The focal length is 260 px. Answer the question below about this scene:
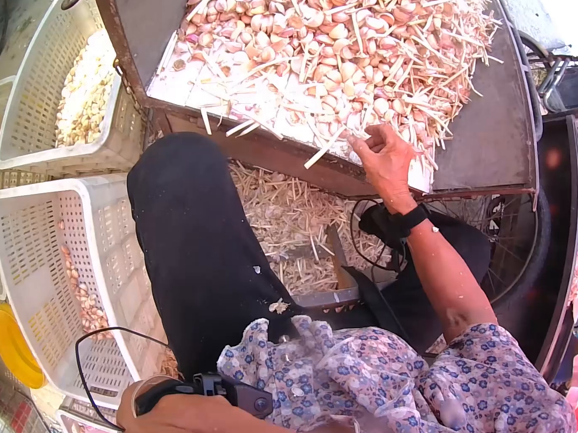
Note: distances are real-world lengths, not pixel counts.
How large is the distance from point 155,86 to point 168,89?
23mm

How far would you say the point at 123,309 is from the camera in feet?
1.366

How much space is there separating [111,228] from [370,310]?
0.490 m

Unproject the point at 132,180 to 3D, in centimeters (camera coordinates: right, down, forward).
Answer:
(-17.8, -4.1, 24.9)

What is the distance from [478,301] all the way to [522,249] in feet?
1.559

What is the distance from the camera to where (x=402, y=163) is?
31.7 centimetres

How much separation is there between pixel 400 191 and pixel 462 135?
27.0 cm

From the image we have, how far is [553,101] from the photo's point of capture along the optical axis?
3272 millimetres

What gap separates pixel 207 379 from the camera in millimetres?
149

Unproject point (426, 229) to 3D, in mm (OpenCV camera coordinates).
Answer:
(180, 16, 303)

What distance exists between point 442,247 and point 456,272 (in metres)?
0.039

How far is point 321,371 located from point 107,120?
0.478 metres

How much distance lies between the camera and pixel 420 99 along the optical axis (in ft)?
1.357

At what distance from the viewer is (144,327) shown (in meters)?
0.500

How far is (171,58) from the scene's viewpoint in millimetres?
306

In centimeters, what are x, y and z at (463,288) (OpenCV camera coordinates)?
(21.9, 9.3, 26.2)

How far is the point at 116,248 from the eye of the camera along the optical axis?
42.4 centimetres

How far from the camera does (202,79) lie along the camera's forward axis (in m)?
0.327
